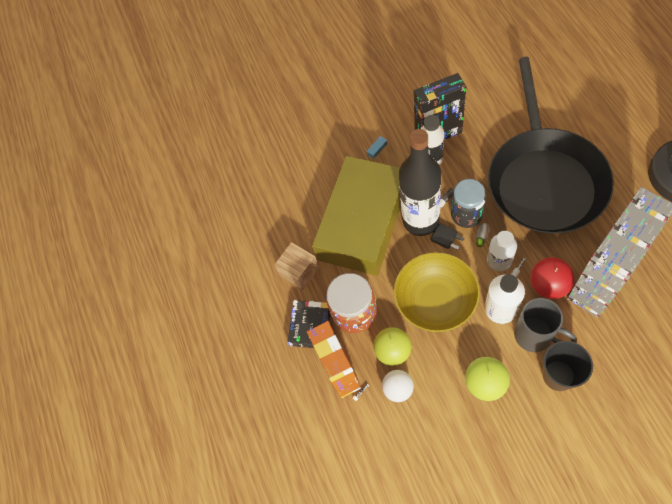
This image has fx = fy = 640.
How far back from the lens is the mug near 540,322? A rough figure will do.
4 feet

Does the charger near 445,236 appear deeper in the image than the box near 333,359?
yes

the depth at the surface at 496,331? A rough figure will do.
4 feet

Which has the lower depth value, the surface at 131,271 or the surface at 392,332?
the surface at 392,332

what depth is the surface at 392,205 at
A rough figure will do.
4 feet

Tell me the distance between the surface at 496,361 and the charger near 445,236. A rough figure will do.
1 foot

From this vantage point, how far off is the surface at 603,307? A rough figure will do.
4 feet

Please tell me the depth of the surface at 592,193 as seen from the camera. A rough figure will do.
4 feet

